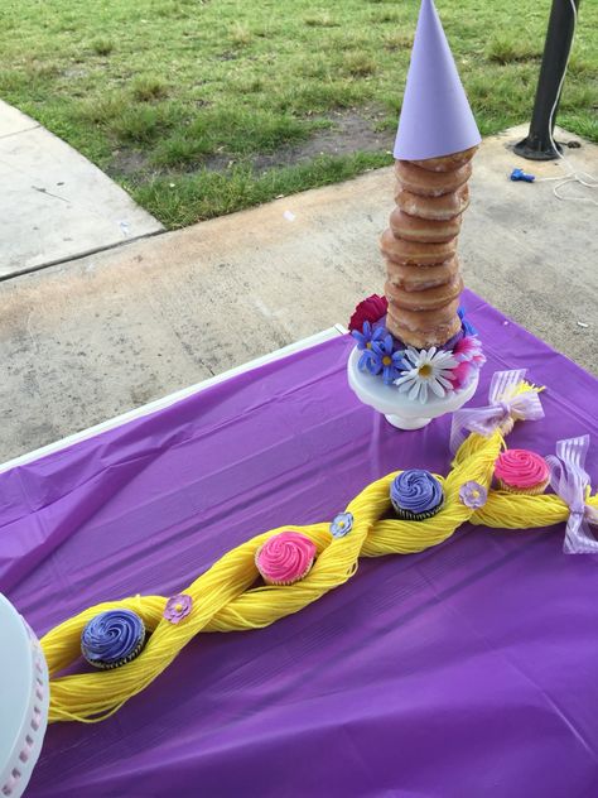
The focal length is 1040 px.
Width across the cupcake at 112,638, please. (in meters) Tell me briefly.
My estimate is 0.08 metres.
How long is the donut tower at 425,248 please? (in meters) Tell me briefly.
0.23 metres or so.
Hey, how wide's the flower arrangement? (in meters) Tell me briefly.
Approximately 0.17 metres.
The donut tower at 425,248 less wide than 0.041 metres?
no
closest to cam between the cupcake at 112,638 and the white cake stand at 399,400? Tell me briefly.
Looks like the cupcake.
